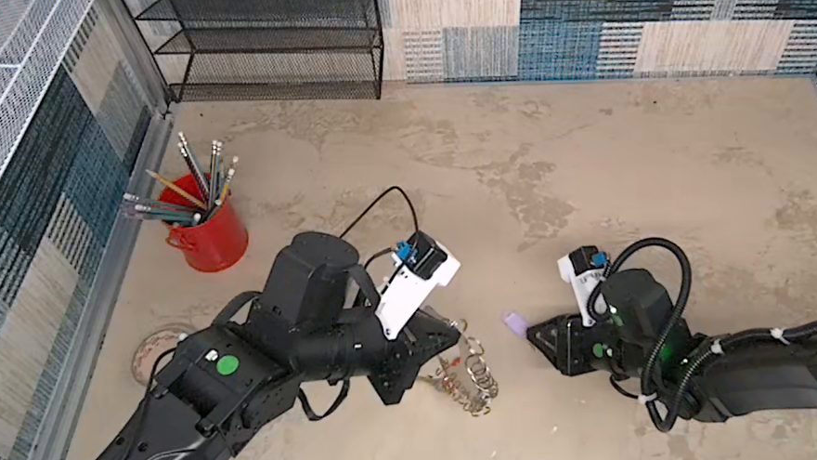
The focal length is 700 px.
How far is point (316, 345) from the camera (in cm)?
58.9
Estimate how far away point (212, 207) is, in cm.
96.2
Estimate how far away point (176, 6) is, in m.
1.091
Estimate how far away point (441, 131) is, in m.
1.167
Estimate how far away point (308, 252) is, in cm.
56.4
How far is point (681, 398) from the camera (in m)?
0.679
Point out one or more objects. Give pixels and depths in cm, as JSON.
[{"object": "red pencil cup", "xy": [208, 227], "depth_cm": 92.4}]
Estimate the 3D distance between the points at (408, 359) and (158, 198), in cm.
51.5
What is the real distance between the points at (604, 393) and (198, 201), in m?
0.597
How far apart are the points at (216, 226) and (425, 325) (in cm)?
40.4
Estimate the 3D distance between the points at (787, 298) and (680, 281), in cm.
31.4
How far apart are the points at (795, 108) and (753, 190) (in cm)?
20.6
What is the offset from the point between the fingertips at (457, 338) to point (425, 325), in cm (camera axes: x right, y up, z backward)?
-2.8, 2.8, 6.1
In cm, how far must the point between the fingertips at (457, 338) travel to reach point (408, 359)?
11.0
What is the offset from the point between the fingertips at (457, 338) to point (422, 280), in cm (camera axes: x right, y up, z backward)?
-2.9, 7.5, 9.0
